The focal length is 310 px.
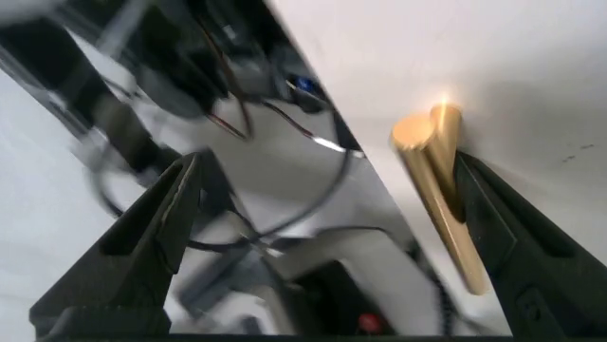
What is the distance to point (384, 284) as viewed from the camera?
560mm

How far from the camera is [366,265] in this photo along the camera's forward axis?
591 mm

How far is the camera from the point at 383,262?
58.7 cm
